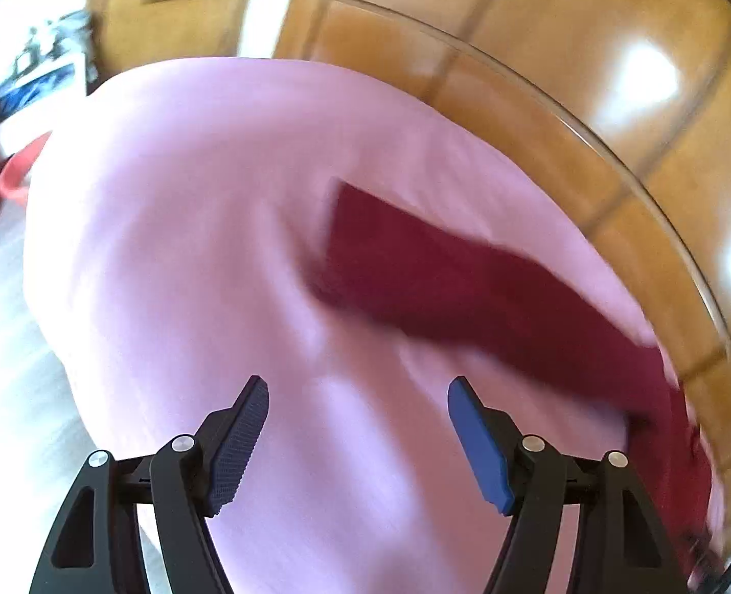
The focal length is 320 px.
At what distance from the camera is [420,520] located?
0.133 meters

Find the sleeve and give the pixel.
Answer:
(462, 278)

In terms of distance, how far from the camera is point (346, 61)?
1.988ft

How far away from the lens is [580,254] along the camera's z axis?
0.341 meters

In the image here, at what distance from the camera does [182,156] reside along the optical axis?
20.8 centimetres

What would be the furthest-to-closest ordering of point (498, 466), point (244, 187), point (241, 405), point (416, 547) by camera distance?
point (244, 187) > point (416, 547) > point (241, 405) > point (498, 466)

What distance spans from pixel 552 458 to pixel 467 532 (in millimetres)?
115

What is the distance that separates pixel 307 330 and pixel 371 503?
100 mm

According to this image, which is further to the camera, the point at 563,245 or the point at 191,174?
the point at 563,245

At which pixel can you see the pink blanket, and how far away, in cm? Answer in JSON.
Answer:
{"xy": [196, 247], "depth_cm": 17.3}

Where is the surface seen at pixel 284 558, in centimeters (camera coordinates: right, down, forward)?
(-3.7, 12.0, 10.6)

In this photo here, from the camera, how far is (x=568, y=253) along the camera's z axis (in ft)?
1.086

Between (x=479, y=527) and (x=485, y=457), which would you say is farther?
(x=479, y=527)

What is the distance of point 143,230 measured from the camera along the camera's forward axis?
162 mm

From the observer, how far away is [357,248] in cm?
21.2

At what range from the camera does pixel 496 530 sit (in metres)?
0.139

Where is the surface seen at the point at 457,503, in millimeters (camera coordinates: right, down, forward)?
(51, 115, 145)

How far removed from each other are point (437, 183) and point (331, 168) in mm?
112

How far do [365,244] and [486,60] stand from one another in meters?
0.489
